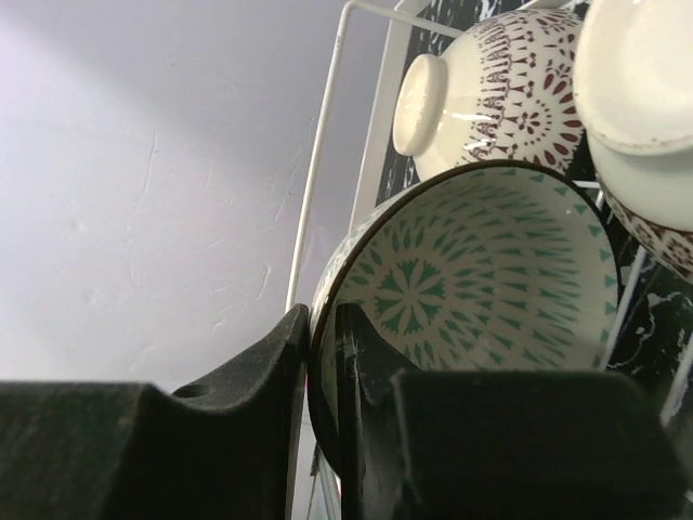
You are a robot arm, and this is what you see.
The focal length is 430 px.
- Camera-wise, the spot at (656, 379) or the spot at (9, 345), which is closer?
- That would be the spot at (656, 379).
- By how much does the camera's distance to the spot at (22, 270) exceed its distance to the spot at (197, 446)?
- 21.9 inches behind.
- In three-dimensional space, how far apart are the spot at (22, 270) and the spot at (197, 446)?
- Estimated: 28.1 inches.
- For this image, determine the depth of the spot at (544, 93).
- The depth is 6.8 inches.
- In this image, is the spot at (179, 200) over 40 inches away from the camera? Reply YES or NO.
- NO.
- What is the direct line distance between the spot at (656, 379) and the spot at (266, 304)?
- approx 22.2 inches
